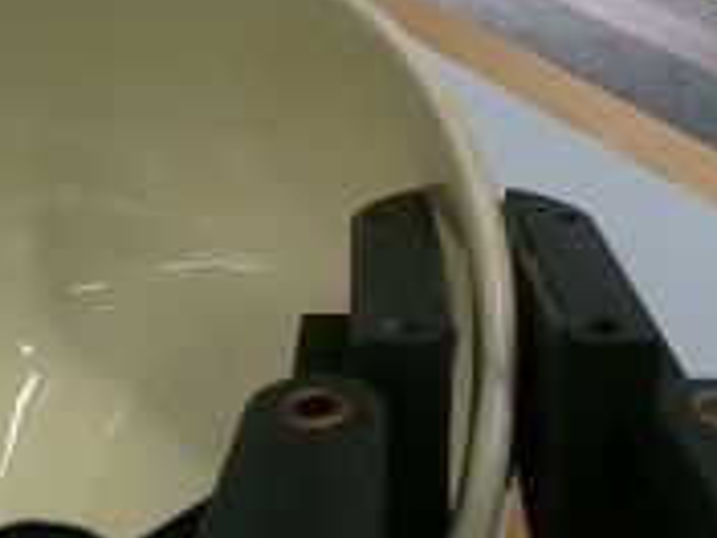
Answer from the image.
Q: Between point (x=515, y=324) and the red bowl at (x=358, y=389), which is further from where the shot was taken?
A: not in frame
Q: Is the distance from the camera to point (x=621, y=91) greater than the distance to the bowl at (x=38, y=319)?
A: yes
